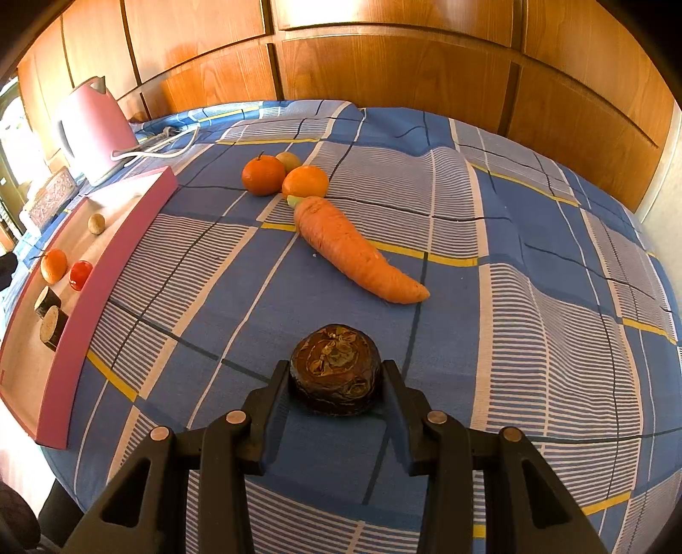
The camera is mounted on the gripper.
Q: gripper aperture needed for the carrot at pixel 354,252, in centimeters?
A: 2.4 centimeters.
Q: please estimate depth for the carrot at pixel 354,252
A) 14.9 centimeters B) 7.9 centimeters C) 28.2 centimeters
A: A)
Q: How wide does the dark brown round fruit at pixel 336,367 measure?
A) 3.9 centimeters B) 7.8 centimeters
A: A)
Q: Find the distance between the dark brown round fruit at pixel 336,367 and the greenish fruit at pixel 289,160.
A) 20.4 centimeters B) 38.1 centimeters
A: A)
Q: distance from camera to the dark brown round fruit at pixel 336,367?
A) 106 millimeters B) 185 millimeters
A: A)
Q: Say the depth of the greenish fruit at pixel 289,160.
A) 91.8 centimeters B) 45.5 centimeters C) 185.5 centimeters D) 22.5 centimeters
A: D)
